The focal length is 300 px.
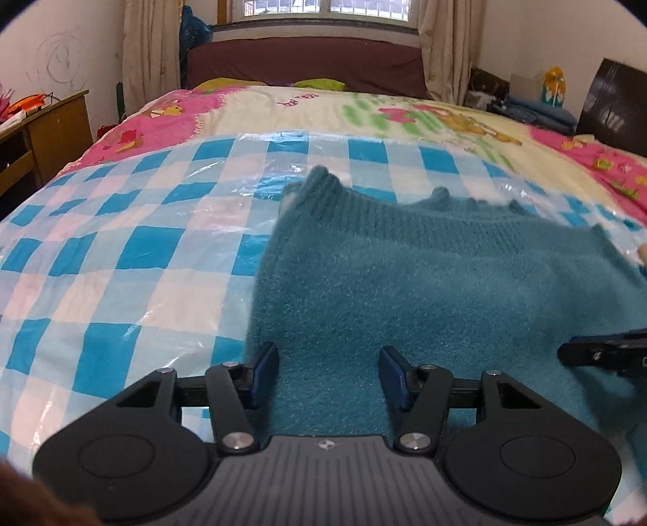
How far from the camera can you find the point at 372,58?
1488 millimetres

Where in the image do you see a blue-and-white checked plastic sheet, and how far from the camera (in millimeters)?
(121, 251), 224 millimeters

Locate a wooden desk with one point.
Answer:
(45, 134)

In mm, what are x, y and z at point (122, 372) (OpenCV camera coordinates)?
(-128, 58, 152)

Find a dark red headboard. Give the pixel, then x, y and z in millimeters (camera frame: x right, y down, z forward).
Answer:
(307, 61), at (-109, -1358, 1504)

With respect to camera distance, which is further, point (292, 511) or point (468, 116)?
point (468, 116)

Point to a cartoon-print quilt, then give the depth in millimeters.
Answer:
(364,109), 681 millimeters

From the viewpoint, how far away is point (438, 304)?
172mm

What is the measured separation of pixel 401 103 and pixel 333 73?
3.447 ft

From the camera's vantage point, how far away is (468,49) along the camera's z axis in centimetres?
133.6

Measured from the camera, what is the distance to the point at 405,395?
9.7cm

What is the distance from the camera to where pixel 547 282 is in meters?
0.19

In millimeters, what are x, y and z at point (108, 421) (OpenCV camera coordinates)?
(-55, 35, 55)

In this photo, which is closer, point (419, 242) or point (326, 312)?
point (326, 312)

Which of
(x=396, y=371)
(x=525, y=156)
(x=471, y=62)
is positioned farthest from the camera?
(x=471, y=62)

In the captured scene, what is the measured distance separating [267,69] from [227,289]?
1891 millimetres

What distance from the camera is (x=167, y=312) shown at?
0.18m

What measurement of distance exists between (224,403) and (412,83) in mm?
2044

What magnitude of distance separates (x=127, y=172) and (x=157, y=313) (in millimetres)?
318

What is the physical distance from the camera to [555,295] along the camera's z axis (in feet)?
0.60

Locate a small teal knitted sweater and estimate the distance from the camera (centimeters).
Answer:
(425, 291), 17.8 centimeters

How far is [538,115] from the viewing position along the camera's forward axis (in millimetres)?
1027
